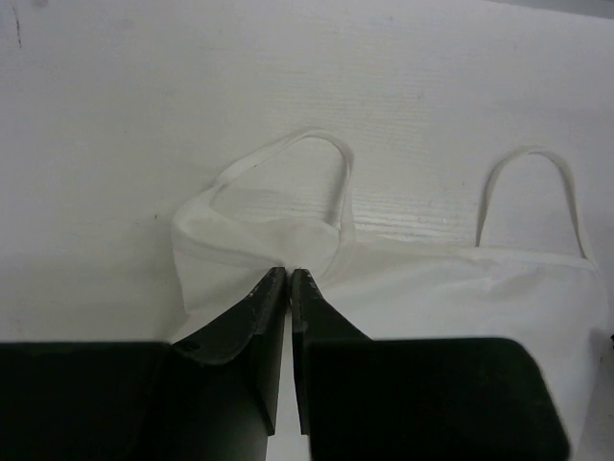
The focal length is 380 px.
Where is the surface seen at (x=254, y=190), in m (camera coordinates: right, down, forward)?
(-0.028, -0.028, 0.235)

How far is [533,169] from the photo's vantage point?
0.901 ft

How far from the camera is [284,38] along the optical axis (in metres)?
0.247

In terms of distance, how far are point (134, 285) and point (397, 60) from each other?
9.00 inches

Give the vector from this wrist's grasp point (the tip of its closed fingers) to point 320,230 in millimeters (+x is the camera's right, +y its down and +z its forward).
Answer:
(18, -20, 92)

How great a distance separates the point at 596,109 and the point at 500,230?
13.2 cm

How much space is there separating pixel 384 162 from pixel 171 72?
0.148 m

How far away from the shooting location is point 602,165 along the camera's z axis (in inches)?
11.27

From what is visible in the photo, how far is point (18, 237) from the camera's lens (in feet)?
0.686

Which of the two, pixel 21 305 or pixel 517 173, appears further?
pixel 517 173

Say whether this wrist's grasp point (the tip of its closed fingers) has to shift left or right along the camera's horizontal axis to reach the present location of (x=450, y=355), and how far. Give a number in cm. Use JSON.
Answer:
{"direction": "right", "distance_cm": 1.8}

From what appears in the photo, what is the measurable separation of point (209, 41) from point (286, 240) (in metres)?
0.136

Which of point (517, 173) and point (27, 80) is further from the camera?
point (517, 173)

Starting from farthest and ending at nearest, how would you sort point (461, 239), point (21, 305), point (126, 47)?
point (461, 239), point (126, 47), point (21, 305)

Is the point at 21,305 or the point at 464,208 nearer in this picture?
the point at 21,305

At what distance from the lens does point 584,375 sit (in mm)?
269

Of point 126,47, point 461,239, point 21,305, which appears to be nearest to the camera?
point 21,305

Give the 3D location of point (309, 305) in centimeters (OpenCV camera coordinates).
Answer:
(0.3, 1.9, 10.1)

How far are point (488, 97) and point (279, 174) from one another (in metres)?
0.168

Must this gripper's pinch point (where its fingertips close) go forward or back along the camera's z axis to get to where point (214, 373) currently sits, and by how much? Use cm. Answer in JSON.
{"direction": "back", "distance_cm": 10.6}

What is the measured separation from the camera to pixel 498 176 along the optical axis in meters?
0.268

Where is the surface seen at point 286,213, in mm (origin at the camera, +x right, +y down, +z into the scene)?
(-9, -14, 238)

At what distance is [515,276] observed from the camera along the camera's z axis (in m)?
0.265

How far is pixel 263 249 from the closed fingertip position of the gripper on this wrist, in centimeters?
8.2

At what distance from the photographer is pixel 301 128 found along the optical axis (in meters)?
0.244

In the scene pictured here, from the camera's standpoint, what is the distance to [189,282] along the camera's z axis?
223 mm

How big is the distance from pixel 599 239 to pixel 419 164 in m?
0.155
